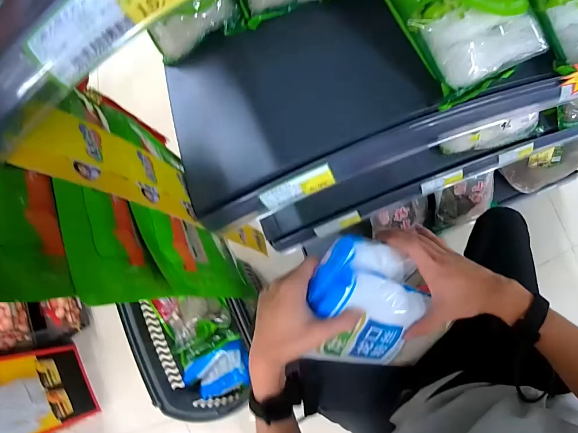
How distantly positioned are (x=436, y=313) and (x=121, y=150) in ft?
1.283

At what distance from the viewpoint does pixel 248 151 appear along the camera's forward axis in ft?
1.343

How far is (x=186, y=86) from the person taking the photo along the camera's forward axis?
469mm

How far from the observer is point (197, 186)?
16.41 inches

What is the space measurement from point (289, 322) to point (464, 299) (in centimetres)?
20.3

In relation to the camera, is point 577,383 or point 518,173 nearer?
point 577,383

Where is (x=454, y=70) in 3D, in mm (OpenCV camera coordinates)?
(162, -159, 317)

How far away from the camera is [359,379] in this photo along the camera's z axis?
545 mm

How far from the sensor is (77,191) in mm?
222

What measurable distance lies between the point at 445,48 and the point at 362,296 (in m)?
0.287

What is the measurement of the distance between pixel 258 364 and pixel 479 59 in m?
0.407

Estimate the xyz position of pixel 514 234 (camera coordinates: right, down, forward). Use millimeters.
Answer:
(483, 24, 653)

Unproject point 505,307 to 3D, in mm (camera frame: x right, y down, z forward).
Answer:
(246, 100, 340)

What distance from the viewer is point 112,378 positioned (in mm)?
1347

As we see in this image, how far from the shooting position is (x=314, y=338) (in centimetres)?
36.4

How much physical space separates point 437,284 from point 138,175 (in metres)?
0.346

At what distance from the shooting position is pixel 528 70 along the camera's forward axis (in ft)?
1.050

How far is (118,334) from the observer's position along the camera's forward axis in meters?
1.377

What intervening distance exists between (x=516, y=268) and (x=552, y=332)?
0.343 metres
